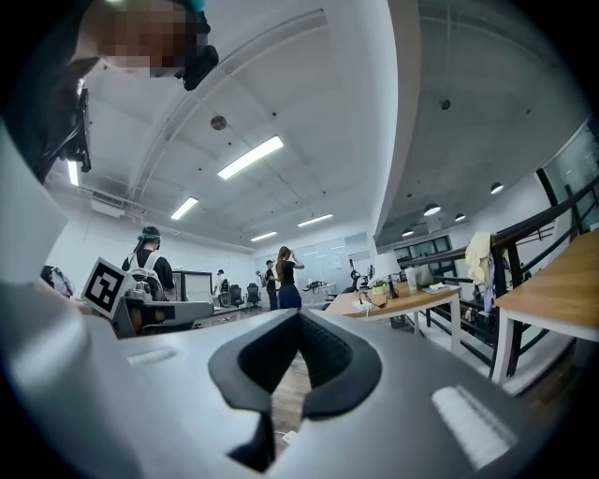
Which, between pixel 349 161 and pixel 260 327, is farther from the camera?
pixel 349 161

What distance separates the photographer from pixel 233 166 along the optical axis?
1.942 m

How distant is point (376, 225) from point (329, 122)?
296.1 cm

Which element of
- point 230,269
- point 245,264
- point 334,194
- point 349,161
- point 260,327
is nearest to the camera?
point 260,327

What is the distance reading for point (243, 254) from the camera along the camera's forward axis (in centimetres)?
627.2

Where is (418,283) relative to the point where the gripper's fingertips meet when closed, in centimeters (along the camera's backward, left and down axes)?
(-85.8, -102.4, 31.4)

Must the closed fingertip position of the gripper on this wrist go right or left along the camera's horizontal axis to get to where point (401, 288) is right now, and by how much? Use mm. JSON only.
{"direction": "right", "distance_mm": 1023}

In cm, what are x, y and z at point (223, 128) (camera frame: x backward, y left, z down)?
(-132.4, 91.6, -134.6)

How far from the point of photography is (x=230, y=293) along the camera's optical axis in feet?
15.726

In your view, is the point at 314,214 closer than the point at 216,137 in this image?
No

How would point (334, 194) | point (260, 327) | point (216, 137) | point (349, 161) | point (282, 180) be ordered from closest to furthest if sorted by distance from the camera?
point (260, 327)
point (216, 137)
point (349, 161)
point (282, 180)
point (334, 194)

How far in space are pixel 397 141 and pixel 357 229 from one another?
162.78 inches

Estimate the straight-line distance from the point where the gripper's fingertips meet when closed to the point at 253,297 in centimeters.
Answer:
642.4

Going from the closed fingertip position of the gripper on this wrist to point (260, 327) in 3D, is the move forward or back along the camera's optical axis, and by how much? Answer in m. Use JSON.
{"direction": "back", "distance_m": 0.032}

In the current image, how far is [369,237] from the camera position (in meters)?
4.920

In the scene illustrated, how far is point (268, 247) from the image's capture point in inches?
249.42

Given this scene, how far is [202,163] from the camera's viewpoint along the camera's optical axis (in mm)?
2601

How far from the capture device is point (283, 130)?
2342 millimetres

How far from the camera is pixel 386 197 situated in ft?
7.468

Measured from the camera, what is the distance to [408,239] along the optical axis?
5.692 metres

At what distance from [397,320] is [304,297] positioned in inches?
119.18

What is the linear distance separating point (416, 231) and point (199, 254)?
889.5cm

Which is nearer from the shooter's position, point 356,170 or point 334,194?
point 356,170

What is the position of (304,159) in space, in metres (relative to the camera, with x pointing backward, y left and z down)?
(-3.164, -0.133, -1.958)

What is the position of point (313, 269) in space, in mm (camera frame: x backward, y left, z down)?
(-5374, -537, 1161)

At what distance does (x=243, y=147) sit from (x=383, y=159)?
102.62 inches

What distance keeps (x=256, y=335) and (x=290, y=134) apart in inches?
127.12
